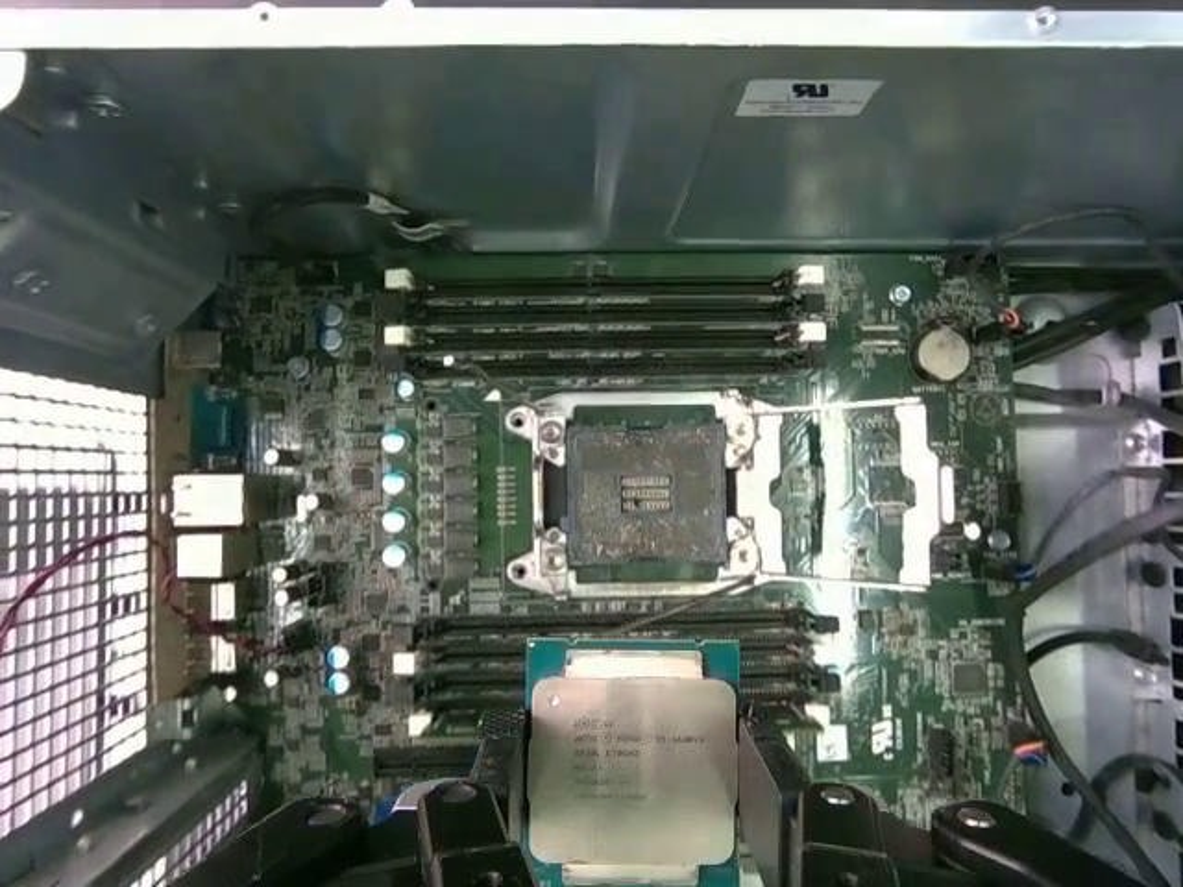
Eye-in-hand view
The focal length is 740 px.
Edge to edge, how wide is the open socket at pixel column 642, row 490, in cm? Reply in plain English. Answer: The estimated width of the open socket at pixel column 642, row 490 is 7 cm.
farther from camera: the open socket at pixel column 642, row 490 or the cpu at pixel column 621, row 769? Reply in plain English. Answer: Of the open socket at pixel column 642, row 490 and the cpu at pixel column 621, row 769, the camera is farther from the open socket.
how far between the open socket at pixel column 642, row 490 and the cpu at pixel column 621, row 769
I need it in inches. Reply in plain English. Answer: The actual distance between the open socket at pixel column 642, row 490 and the cpu at pixel column 621, row 769 is close to 5 in.
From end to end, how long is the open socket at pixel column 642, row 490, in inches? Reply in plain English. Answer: Based on the photo, the length of the open socket at pixel column 642, row 490 is estimated at 6 in.
